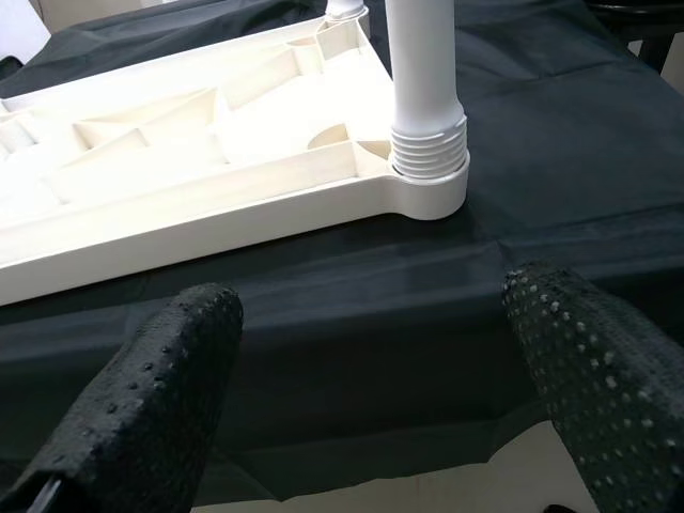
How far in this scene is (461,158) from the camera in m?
0.28

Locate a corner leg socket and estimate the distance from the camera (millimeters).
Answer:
(428, 159), 275 millimeters

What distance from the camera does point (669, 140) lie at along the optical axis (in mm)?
331

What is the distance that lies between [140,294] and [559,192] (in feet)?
1.05

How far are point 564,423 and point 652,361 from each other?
0.02 meters

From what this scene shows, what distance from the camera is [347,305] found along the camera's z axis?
0.942 feet

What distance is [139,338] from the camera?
0.231ft

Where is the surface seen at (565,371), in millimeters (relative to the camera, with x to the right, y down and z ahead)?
(39, 21, 76)

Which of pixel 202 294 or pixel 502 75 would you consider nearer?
pixel 202 294

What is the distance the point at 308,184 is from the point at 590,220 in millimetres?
200

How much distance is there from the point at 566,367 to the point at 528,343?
1.4cm

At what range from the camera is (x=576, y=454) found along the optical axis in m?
0.07

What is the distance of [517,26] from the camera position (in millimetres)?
537

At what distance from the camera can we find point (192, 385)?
2.76 inches

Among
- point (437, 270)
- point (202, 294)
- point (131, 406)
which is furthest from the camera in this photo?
point (437, 270)

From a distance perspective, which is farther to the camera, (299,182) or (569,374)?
(299,182)

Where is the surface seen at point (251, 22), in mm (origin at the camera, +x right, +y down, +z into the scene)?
(-157, -395, 724)

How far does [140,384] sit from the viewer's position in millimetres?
61
